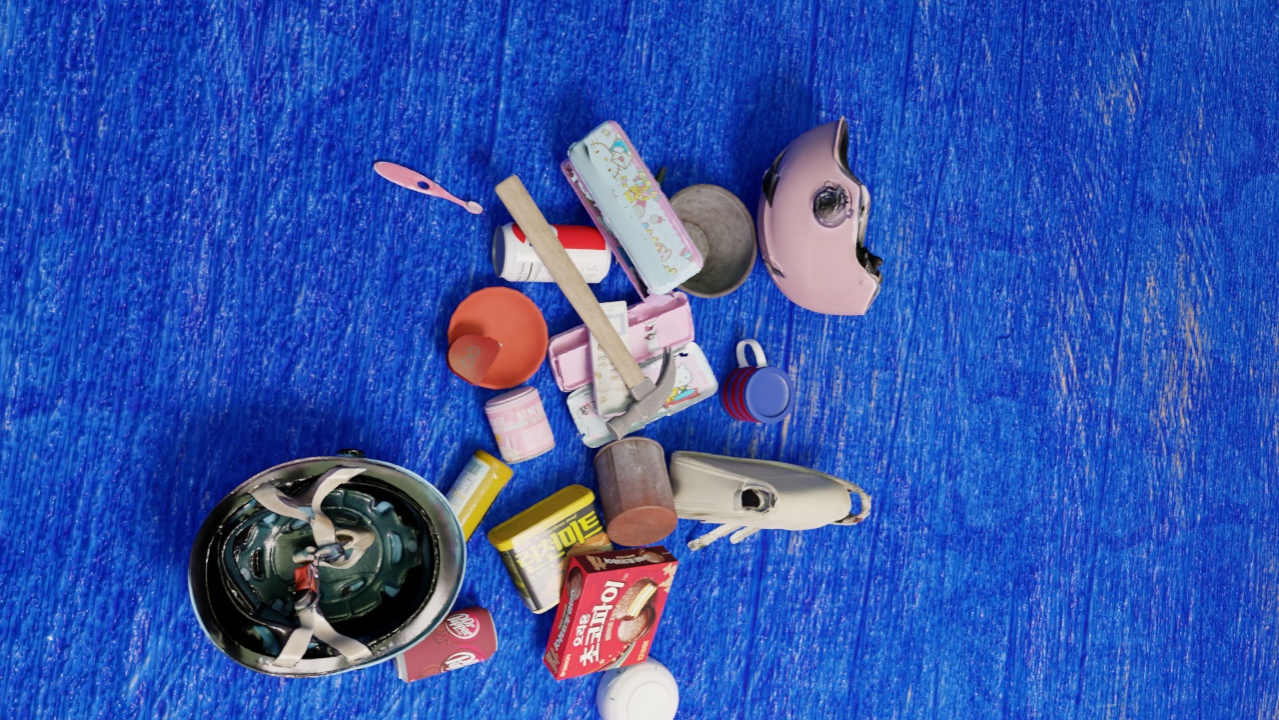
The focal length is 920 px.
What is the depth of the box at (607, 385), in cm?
116.9
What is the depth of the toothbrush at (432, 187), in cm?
108.6
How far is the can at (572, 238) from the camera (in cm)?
111.6
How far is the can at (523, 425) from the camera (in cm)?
110.1
